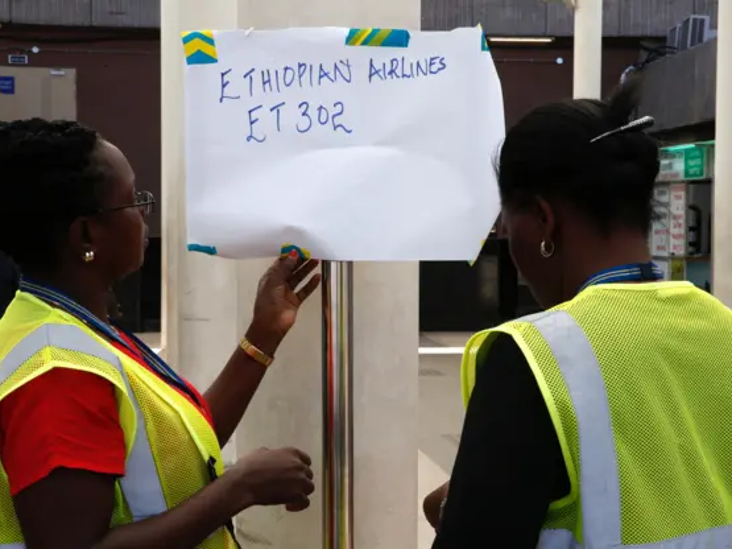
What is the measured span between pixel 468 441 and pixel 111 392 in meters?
0.51

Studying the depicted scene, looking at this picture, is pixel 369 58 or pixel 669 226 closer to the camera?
pixel 369 58

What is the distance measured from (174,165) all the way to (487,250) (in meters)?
6.60

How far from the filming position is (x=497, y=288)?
12119 millimetres

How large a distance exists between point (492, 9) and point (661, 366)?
11.5 metres

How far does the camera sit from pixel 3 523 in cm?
146

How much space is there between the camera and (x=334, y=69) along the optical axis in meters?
2.01

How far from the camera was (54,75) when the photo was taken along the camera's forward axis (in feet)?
40.6

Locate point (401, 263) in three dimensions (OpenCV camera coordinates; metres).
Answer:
(0.09, -0.03, 2.46)

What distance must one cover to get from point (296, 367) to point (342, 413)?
1.01ft

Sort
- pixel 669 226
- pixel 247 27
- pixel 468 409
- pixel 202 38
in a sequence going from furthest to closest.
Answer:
1. pixel 669 226
2. pixel 247 27
3. pixel 202 38
4. pixel 468 409

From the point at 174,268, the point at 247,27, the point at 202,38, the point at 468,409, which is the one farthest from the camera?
the point at 174,268

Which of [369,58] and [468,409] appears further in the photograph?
[369,58]

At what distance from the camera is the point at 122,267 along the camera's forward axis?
1632 millimetres

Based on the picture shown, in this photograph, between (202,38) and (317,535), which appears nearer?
(202,38)

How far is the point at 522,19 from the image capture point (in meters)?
12.3

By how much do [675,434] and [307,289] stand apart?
3.28 feet

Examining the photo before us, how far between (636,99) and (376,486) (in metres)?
1.36

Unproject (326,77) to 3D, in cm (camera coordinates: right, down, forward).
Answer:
(-8, -39, 201)

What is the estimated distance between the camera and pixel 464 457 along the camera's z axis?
1.22 meters

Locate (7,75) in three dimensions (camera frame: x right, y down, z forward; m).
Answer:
(-4.32, -2.39, 12.36)

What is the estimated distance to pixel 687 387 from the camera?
51.0 inches

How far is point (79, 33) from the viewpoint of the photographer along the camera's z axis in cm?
1236
